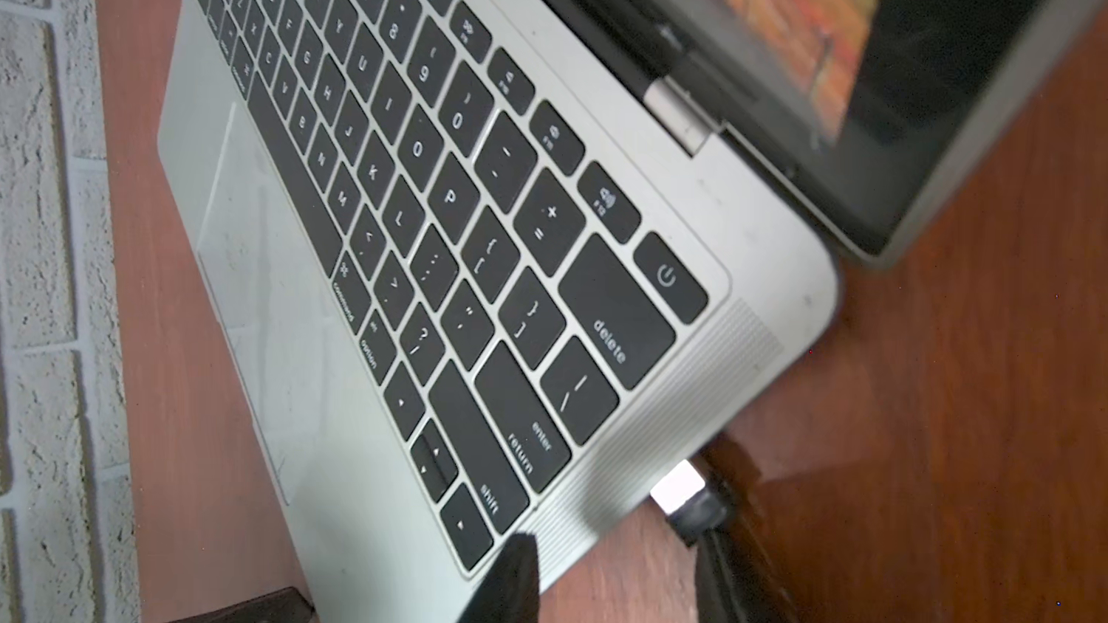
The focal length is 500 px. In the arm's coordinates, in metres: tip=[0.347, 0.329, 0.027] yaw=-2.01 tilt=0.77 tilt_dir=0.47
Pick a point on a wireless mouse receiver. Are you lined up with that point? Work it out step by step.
Wireless mouse receiver: pixel (687, 491)
Where the gripper would land, going straight down: (665, 539)
Offset right in the image ≈ 0.007 m
Offset up in the image ≈ 0.013 m
Image right, in the arm's axes = (cos(yaw), sin(yaw)) = (cos(-2.01), sin(-2.01)) = (-0.425, -0.905)
Image up, in the arm's axes = (-sin(yaw), cos(yaw)) = (0.905, -0.425)
Move = offset right · image right + offset up · image up = 0.007 · (-0.425, -0.905) + 0.013 · (0.905, -0.425) = (0.009, -0.012) m
Goal = tip + move = (0.347, 0.329) + (0.009, -0.012) = (0.356, 0.317) m
Distance to move = √(0.009² + (-0.012)²) = 0.015 m
Lined up (within 0.02 m)? 0.015 < 0.02, so yes
